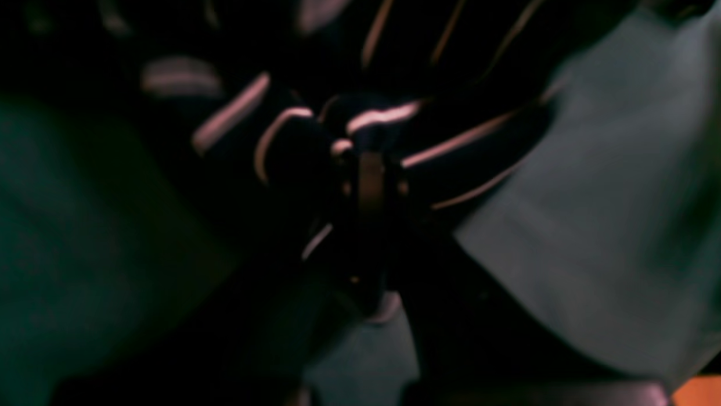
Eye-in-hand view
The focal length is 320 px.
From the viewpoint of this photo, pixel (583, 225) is 6.6 inches away.
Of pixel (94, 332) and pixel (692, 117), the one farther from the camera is pixel (692, 117).
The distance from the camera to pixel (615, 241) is 6.7 inches.
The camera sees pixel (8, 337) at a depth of 5.1 inches.
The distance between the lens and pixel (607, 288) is 6.6 inches.
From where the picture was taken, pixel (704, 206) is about 7.1 inches away.
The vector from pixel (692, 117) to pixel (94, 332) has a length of 13.4 inches.
